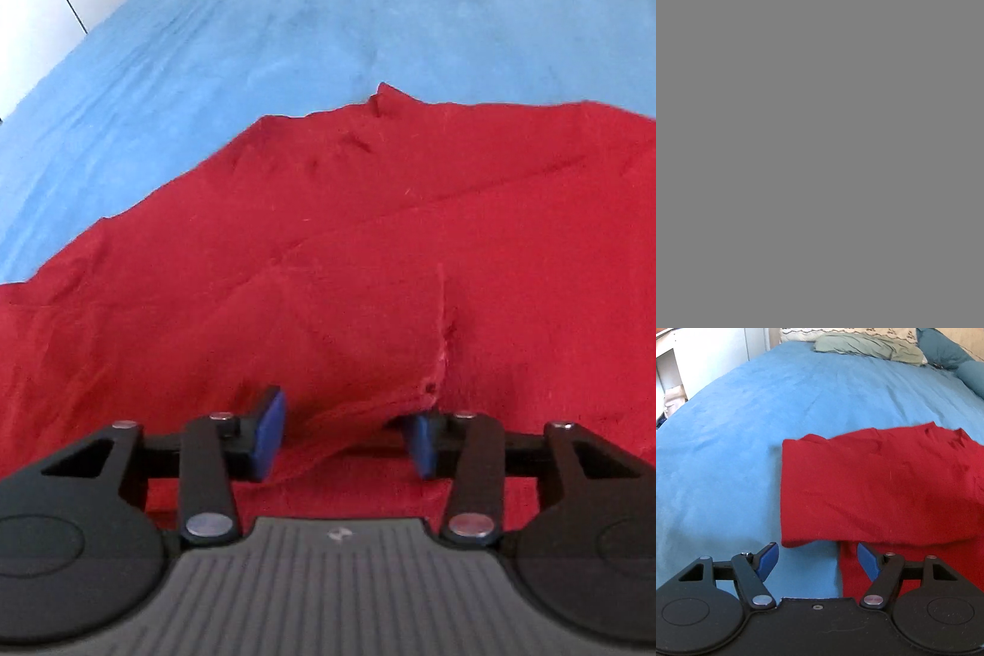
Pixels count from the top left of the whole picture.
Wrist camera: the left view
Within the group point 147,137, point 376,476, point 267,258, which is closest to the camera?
point 376,476

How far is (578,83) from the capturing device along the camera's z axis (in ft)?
0.705

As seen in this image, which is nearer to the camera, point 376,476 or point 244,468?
point 244,468

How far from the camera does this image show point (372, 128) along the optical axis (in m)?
0.216

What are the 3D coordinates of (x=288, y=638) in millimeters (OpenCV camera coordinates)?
(-5, 35, 41)

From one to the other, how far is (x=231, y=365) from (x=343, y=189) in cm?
9.5

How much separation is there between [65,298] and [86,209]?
0.112 meters

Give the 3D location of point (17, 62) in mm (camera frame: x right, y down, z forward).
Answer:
(-750, -618, 723)

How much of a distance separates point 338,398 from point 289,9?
51.8cm

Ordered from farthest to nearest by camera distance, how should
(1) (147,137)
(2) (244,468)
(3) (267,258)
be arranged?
(1) (147,137)
(3) (267,258)
(2) (244,468)

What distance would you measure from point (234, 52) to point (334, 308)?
1.256 ft

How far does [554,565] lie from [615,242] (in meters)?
0.142

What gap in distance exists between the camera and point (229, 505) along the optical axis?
0.065m

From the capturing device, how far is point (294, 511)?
0.129 metres

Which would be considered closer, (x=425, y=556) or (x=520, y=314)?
(x=425, y=556)

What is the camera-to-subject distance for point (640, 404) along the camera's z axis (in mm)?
114

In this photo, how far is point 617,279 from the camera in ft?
0.449

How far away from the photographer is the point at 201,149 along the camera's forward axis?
0.933 ft

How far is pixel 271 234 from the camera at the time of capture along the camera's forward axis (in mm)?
192

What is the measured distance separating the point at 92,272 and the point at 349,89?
0.206 metres

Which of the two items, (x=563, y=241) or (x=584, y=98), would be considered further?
(x=584, y=98)

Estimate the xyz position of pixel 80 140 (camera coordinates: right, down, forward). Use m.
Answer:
(-0.265, -0.195, 0.388)

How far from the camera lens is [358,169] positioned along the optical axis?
0.660ft
